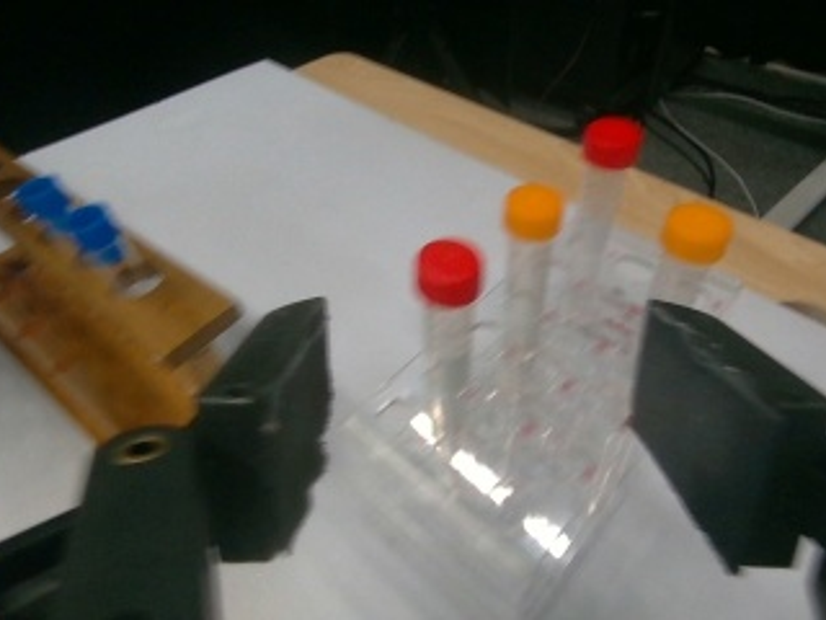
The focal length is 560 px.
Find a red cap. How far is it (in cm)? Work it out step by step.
Pixel: (613, 133)
Edge pixels: (584, 143), (641, 143)
Apparent span = 641 - 584 = 57 px
Physical span: about 2.0 cm
Distance from the camera = focal length * physical span / apparent span = 560 * 2.0 / 57 = 19.6 cm
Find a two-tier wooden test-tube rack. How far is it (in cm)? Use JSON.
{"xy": [50, 303], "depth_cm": 32.4}
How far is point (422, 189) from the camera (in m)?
0.412
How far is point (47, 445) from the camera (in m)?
0.278
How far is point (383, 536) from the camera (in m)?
0.238
